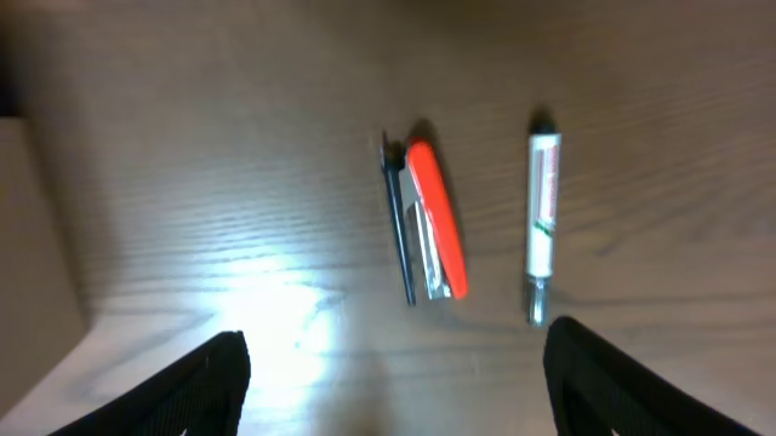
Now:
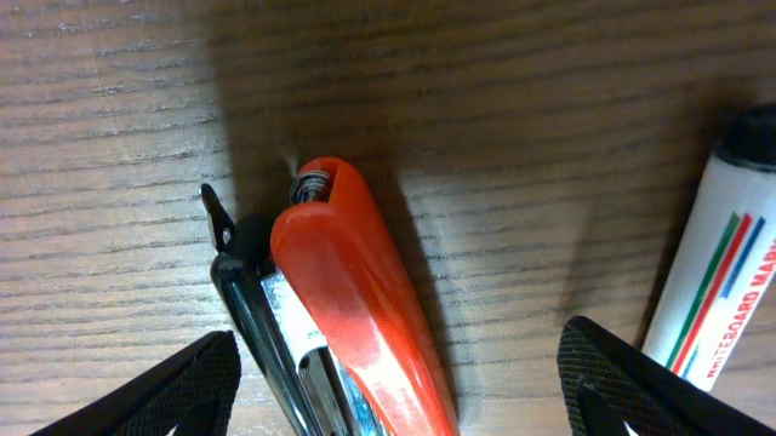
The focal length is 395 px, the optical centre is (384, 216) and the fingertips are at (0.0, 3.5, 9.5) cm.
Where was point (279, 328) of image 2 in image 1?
[401, 197]
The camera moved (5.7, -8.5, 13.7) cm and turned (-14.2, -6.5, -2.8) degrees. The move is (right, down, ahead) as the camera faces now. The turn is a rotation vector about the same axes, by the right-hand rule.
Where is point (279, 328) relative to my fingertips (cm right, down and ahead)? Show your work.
Same point in image 1: (401, 197)
Lens distortion: small
Without the rotation = (401, 197) rotated by (14.2, 6.5, 2.8) degrees = (452, 97)
Parallax in y = 97 − 328 = -231 px
Pixels from centre = 97 − 216 = -119 px
Depth = (focal length × move down − pixels from centre × move ahead) ÷ parallax = (395 × (-8.5) − (-119) × 13.7) ÷ (-231) = (-3357.5 − (-1630.3)) ÷ (-231) = -1727.2 ÷ (-231) = 7.5 cm
Right of the camera = (x − centre x) × depth ÷ focal length = (279 − 384) × 7.5 ÷ 395 = -2.0 cm
Down from the camera = (y − centre y) × depth ÷ focal length = (328 − 216) × 7.5 ÷ 395 = 2.1 cm
Offset = (right, down, depth) − fingertips = (-2.0, 2.1, 7.5) − (0.0, 3.5, 9.5) = (-2.0, -1.4, -2.0) cm
Between the fingers? no
